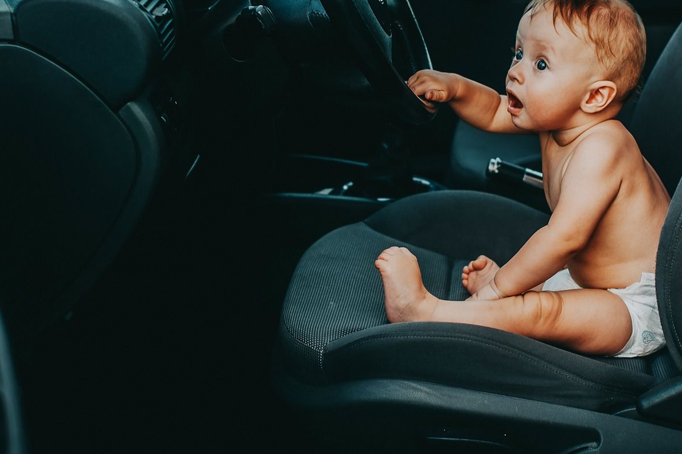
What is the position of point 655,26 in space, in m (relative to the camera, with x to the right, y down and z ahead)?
(0.90, -0.57, 2.33)

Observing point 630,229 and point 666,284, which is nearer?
point 666,284

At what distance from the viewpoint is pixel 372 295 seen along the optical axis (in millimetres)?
1324

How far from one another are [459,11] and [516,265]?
1512 mm

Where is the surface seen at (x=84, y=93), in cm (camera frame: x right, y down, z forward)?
(-39, -21, 127)

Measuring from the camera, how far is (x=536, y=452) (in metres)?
1.18

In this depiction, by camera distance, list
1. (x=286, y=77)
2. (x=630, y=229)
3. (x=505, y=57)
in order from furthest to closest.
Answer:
(x=505, y=57) > (x=286, y=77) > (x=630, y=229)

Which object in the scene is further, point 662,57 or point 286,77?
point 286,77

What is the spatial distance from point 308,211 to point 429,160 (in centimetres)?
65

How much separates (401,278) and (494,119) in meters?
0.48

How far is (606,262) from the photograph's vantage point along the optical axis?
1.32m

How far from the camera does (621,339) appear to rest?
1246mm

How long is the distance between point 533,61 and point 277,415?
0.74 meters

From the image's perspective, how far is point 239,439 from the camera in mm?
1686

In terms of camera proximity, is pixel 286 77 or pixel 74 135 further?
pixel 286 77

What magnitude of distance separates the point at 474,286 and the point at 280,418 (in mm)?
396

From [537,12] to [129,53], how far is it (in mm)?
637

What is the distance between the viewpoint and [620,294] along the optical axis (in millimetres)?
1296

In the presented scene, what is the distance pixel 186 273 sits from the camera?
77.5 inches

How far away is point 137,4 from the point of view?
4.33 feet

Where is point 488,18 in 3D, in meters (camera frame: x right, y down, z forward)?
(0.46, -0.65, 2.53)

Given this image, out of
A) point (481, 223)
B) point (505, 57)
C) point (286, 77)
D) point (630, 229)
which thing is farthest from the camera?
point (505, 57)

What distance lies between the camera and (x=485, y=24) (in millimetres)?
2540
